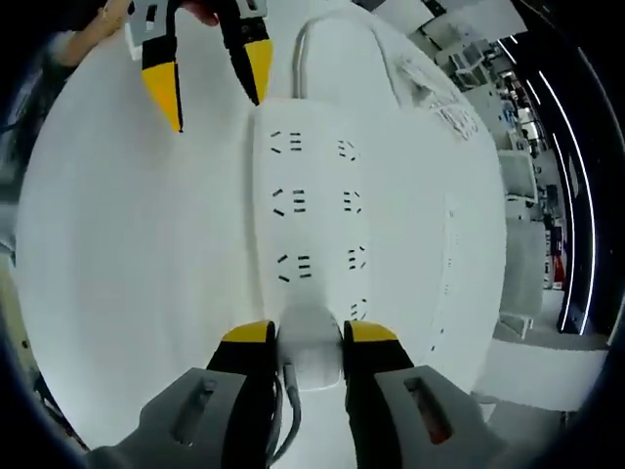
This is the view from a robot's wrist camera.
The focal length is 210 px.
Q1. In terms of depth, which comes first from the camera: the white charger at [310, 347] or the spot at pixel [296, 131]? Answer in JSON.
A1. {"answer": "white charger at [310, 347]"}

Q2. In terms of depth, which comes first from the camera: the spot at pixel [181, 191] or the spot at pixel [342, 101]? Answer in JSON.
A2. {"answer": "spot at pixel [181, 191]"}

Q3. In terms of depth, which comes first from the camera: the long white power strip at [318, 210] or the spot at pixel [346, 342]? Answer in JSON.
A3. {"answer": "spot at pixel [346, 342]"}

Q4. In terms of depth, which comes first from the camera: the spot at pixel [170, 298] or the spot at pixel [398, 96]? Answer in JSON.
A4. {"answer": "spot at pixel [170, 298]"}

